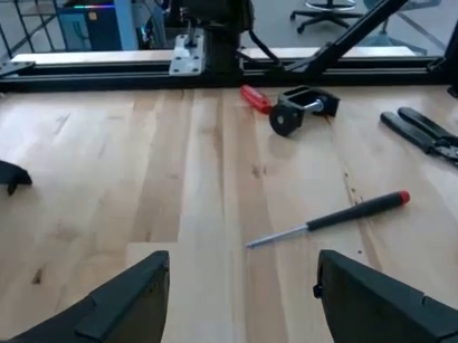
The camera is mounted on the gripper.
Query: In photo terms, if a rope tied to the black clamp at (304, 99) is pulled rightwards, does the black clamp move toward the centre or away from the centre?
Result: Away from the centre
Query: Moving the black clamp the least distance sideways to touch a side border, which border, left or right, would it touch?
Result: Right
